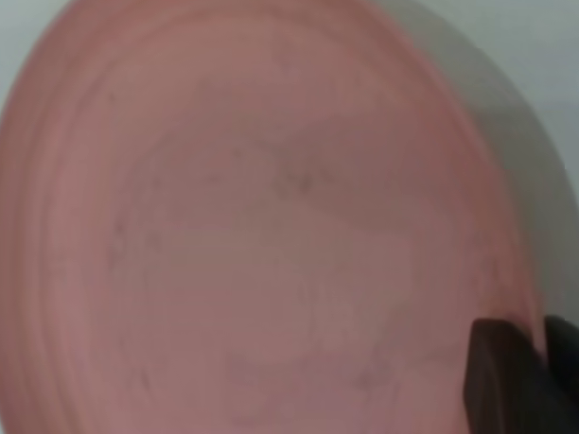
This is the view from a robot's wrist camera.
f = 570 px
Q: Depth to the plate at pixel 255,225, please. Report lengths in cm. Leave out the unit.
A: 16.6
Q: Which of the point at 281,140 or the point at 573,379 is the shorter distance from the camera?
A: point at 573,379
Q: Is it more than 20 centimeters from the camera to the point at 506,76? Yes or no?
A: No.
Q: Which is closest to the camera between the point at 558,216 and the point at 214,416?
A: point at 558,216
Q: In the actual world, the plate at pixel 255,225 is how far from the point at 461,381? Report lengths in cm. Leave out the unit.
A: 7.0
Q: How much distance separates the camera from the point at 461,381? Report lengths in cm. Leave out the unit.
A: 13.0
